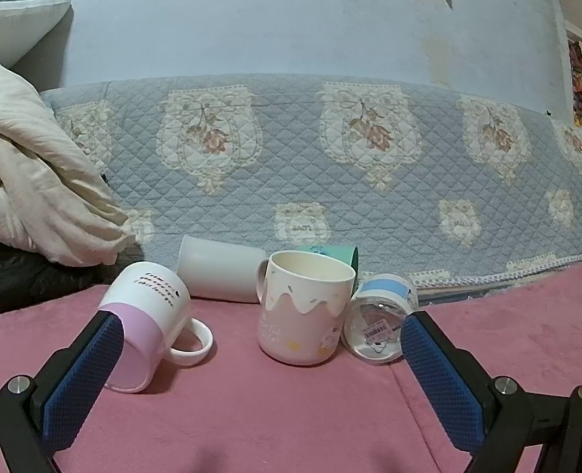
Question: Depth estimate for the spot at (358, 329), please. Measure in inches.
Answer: around 13.2 in

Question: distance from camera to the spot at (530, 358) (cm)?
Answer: around 26.5 cm

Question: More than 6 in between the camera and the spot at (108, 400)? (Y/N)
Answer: Y

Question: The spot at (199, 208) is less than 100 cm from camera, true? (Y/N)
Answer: Y

